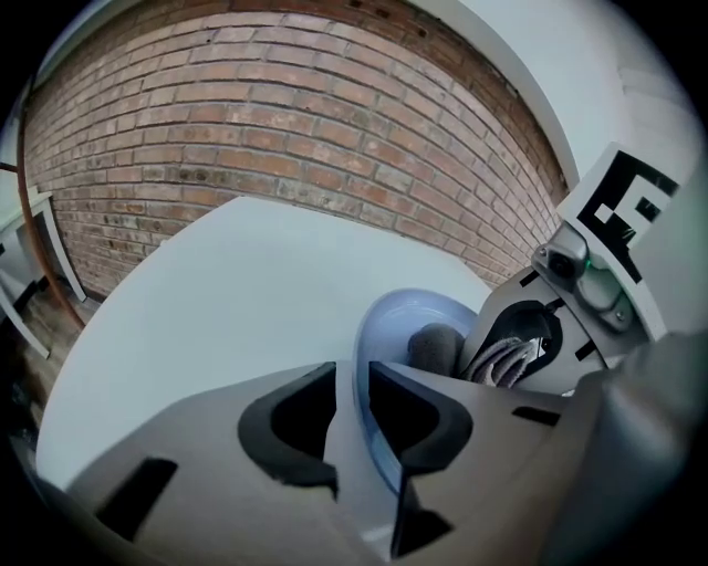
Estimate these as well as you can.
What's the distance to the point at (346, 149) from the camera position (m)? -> 0.371
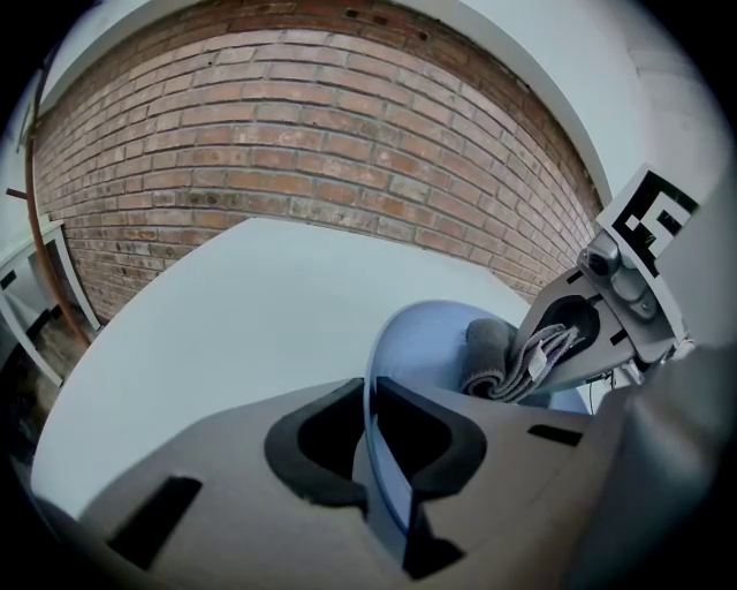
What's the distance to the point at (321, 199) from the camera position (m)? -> 0.419
